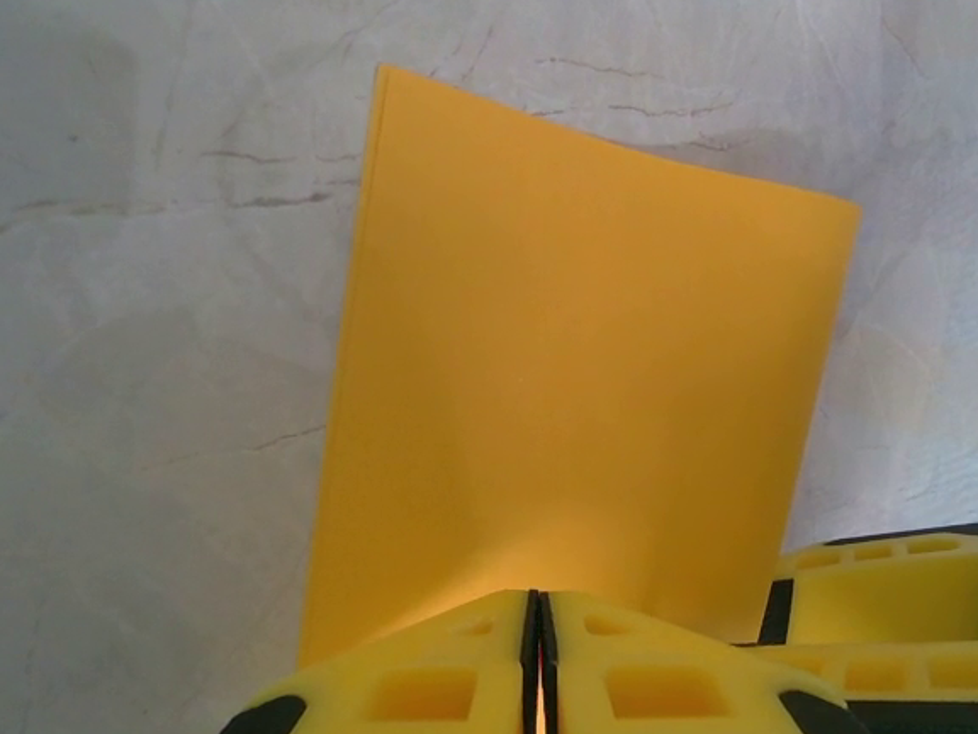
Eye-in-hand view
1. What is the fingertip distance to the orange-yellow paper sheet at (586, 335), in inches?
1.6 inches
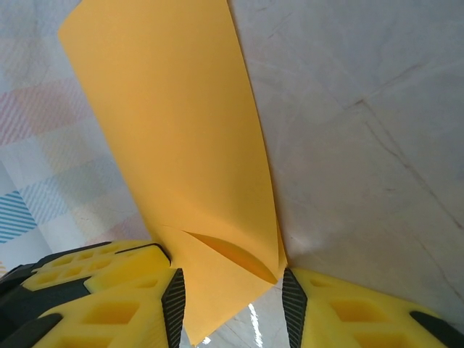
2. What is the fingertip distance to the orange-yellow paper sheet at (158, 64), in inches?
2.9 inches
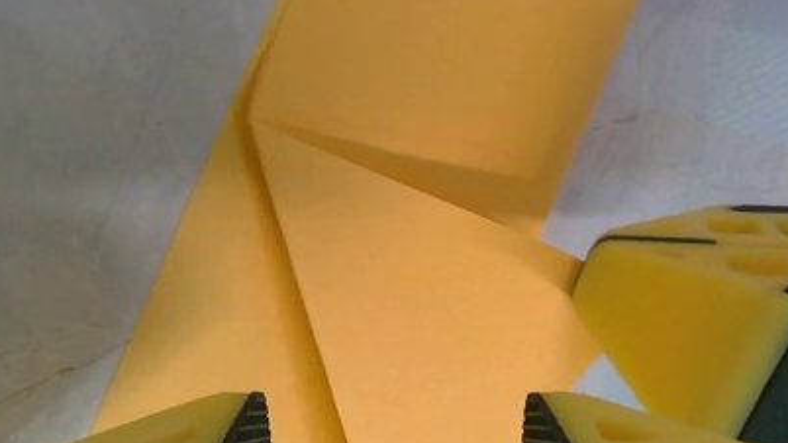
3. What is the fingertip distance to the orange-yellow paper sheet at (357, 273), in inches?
1.4 inches
